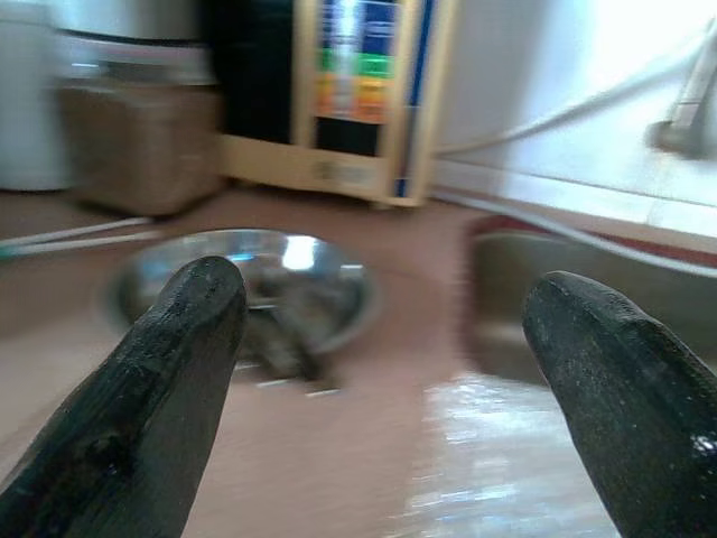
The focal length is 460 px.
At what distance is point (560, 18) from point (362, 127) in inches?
10.74

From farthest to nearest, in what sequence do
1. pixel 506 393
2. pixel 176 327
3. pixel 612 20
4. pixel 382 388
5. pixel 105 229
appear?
pixel 612 20
pixel 105 229
pixel 382 388
pixel 506 393
pixel 176 327

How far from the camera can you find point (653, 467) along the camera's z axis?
63mm

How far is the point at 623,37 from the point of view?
495mm

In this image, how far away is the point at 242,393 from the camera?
0.243m

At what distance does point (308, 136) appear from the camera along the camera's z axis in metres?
0.444

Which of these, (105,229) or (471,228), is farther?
(471,228)

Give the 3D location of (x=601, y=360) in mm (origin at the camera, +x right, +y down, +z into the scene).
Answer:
(39, 15, 74)

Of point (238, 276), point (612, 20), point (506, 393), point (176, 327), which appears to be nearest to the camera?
point (176, 327)

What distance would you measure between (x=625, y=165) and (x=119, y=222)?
1.855 ft

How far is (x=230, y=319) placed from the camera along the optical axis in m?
0.088

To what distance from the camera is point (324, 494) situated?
0.196 meters

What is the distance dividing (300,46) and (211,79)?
0.282ft

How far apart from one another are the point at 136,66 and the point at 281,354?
261 millimetres

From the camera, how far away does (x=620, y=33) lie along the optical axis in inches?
19.43

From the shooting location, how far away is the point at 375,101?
0.419 meters

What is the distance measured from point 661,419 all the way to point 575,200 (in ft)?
1.912

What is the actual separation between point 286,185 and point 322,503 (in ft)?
1.123

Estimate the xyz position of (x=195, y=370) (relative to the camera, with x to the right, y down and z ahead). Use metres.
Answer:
(-0.026, 0.016, 0.070)

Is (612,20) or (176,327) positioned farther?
(612,20)

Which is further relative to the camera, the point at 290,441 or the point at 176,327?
the point at 290,441

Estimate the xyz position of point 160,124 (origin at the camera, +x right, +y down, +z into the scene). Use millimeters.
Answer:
(-165, -116, 367)

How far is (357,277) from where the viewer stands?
12.36 inches
